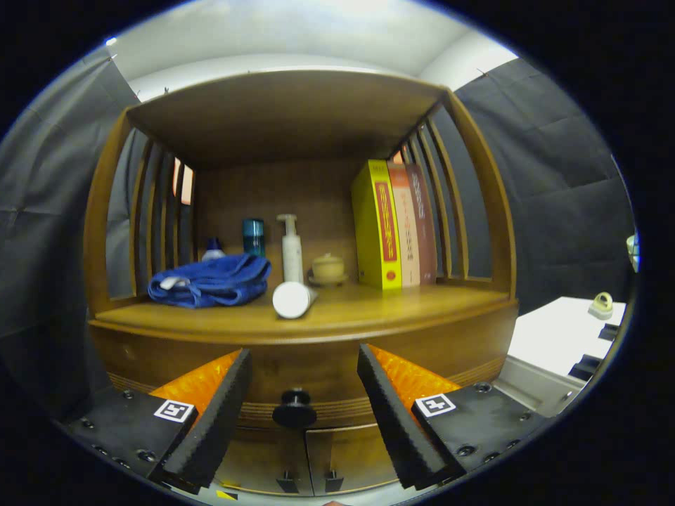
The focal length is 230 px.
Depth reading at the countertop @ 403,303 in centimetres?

28.5 cm

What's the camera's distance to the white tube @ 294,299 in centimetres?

24.2 cm

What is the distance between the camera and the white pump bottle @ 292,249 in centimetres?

53.1 cm

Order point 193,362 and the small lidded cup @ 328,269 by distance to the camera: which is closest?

point 193,362

